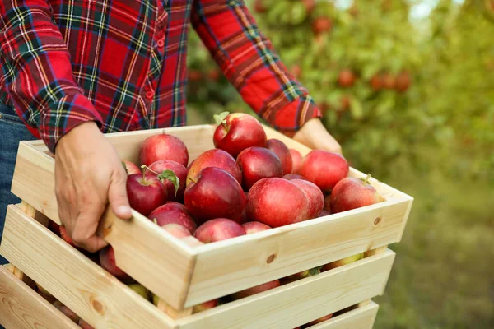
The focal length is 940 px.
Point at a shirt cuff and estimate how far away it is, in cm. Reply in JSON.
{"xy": [66, 118], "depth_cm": 122.0}
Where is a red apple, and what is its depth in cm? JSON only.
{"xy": [277, 202], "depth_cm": 124.8}
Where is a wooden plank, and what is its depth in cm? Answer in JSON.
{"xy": [291, 249], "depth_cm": 120.0}
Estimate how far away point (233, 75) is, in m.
1.714
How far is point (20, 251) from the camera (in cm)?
129.5
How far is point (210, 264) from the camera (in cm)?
109.9
